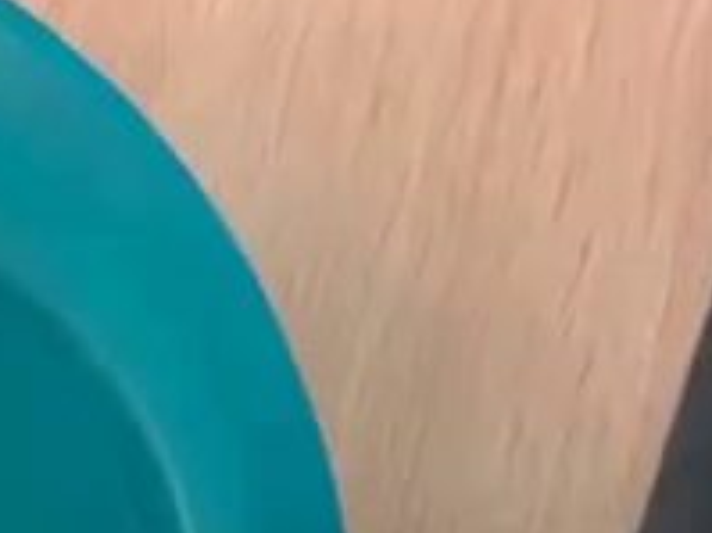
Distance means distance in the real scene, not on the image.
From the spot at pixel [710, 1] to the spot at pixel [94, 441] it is 3.0 inches.
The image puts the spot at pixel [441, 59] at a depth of 4.8 inches.
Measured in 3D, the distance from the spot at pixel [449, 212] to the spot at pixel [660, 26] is 1.1 inches.
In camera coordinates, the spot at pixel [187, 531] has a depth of 4.5 inches.
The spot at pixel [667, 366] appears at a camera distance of 4.7 inches.
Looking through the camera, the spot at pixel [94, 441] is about 4.5 inches away.
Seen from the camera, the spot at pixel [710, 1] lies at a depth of 5.0 inches.
